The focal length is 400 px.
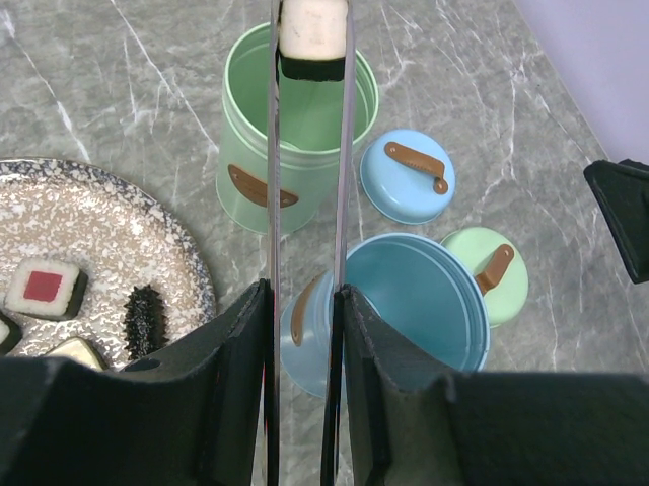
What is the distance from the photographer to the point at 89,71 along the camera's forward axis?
38.4 cm

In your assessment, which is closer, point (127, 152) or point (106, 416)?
point (106, 416)

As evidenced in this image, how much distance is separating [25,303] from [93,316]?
0.154ft

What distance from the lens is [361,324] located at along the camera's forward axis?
0.101 meters

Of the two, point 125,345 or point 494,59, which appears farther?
point 494,59

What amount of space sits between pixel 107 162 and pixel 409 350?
366mm

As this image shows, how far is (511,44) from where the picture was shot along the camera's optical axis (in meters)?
0.577

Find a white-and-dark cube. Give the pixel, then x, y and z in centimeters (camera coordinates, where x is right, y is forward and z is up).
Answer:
[312,35], at (-0.3, 12.7, 6.7)

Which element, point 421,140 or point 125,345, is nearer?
point 125,345

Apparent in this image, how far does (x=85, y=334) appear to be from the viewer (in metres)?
0.309

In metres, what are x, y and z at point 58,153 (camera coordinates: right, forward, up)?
(-0.238, 0.353, 0.083)

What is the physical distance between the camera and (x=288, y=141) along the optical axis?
351 millimetres

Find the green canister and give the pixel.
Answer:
(254, 122)

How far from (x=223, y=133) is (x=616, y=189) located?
26.2cm

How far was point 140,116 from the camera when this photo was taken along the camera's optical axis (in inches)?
15.15

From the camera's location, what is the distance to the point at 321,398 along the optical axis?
353 millimetres

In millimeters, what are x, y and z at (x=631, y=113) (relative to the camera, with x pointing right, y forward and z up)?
(442, 564, 189)

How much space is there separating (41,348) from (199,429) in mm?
307

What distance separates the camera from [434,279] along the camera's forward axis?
0.895 feet
